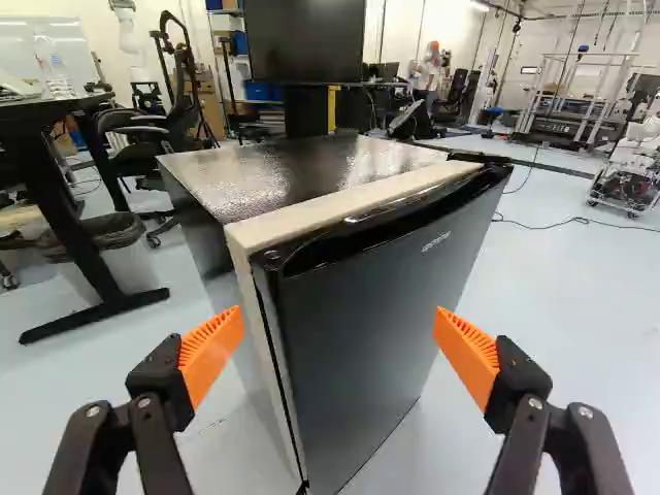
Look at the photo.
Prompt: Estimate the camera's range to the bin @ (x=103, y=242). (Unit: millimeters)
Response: It's roughly 1004 millimetres from the lens.

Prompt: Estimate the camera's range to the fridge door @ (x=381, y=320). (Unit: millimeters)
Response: It's roughly 333 millimetres from the lens.

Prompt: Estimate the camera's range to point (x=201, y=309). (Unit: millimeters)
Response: It's roughly 1132 millimetres from the lens.

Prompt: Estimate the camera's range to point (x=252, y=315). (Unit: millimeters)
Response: It's roughly 259 millimetres from the lens.

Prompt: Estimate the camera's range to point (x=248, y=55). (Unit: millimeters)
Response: It's roughly 2855 millimetres from the lens.

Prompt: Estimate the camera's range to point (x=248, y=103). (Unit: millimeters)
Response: It's roughly 4339 millimetres from the lens.

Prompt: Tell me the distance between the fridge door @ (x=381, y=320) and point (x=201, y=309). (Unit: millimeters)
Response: It comes to 1070 millimetres.

